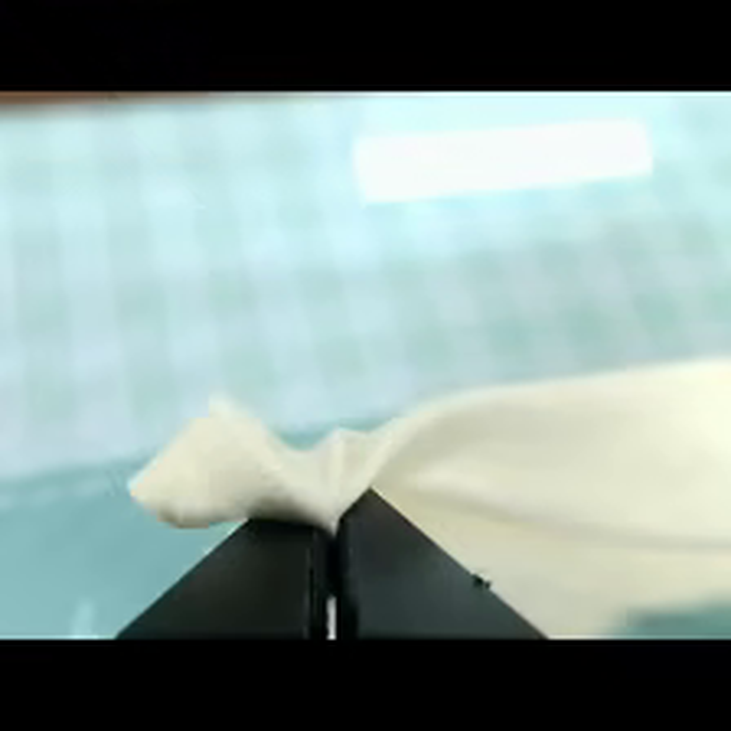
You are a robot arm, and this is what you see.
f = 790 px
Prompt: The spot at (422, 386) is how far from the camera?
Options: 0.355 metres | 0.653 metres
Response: 0.653 metres

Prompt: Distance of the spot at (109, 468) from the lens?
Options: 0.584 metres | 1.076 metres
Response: 0.584 metres

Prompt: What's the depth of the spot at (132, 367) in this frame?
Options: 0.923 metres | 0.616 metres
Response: 0.616 metres

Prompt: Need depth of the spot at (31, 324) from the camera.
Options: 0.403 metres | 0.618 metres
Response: 0.618 metres

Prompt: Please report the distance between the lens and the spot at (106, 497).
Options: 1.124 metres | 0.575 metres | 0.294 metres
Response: 0.575 metres

